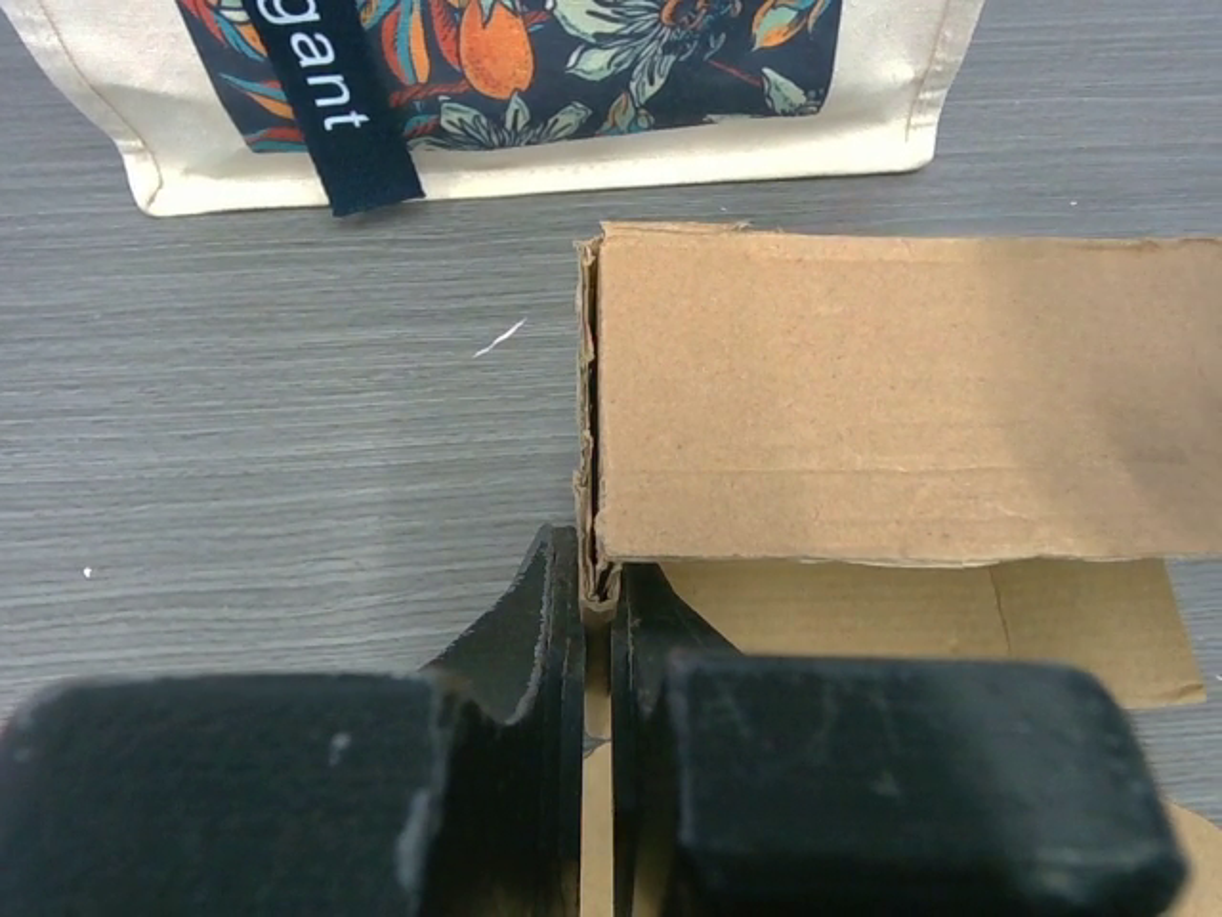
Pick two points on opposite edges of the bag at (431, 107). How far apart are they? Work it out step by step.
Real span ≈ 33.8 cm
Endpoints: (81, 107), (940, 107)
Span in pixels = 940 - 81 = 859 px
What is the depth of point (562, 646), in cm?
9.0
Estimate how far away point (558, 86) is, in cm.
27.0
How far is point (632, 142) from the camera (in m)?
0.306
